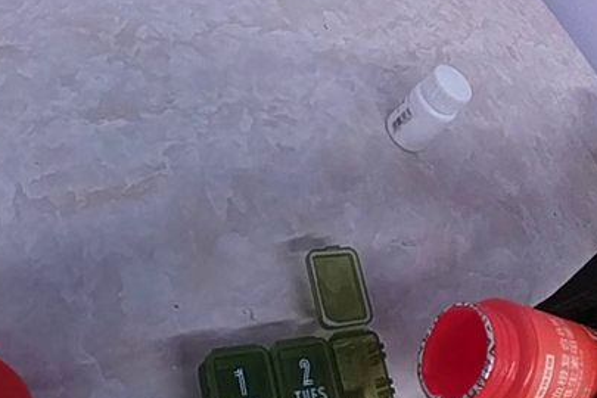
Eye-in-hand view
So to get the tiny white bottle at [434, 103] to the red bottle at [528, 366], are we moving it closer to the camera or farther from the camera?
closer
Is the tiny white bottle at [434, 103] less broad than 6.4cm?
yep
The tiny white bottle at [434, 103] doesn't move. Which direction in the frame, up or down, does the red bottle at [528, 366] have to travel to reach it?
up
